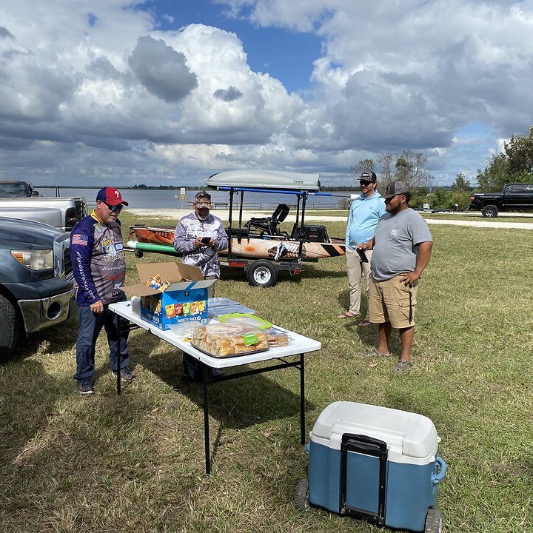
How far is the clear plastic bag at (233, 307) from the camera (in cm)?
432.0
